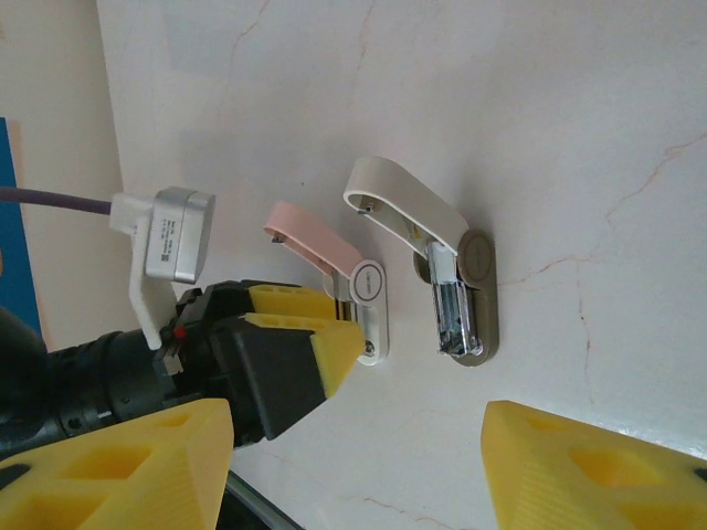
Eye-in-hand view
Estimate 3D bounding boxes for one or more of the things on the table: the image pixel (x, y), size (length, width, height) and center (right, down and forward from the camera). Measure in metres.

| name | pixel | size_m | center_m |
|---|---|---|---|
| pink and white stapler | [457, 260] | [0.092, 0.027, 0.069] | [0.031, 0.003, 0.184] |

